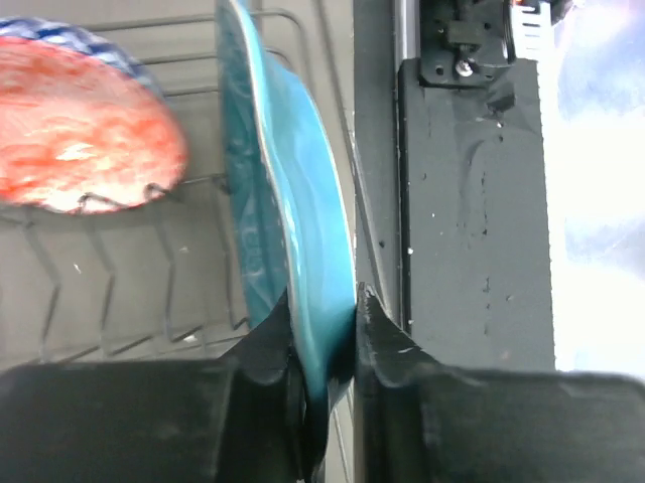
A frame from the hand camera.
The distance between the lens and pixel <517, 263> is 0.305 meters.
The distance between the camera and pixel <142, 111> comes out to 0.218 meters.
As for pixel <612, 154> and pixel <127, 215>, the farther away is pixel <612, 154>.
When pixel <287, 398> and pixel <221, 250> are compared by distance to the camera, the closer is pixel <287, 398>.
The 3D distance between pixel <127, 215> and pixel <287, 398> comes to 0.243 meters.
The distance between the camera and pixel <201, 128> comes out to 0.282 meters.
